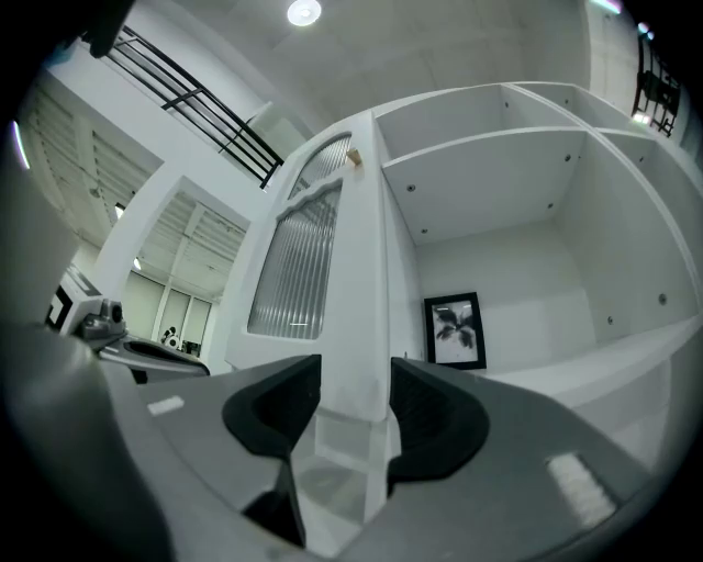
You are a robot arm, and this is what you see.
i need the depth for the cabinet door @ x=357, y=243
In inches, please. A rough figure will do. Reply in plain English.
7 inches or so.
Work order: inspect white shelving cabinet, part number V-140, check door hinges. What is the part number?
V-140
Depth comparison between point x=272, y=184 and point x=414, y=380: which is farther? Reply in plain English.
Point x=272, y=184 is further away.
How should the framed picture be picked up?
Grip it gently by the edges of its frame and avoid pressing on the front.
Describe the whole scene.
A gripper with dark fingertips points at a white cabinet that has ribbed glass panels and open shelving. A black-framed picture stands on one shelf, and the other shelves in view look empty. Behind the cabinet is a bright white indoor space with a black railing higher up and round ceiling lighting.
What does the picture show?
A gripper's wide-angle view of a white cabinet with a ribbed glass door and open shelves, one holding a small black-framed picture.
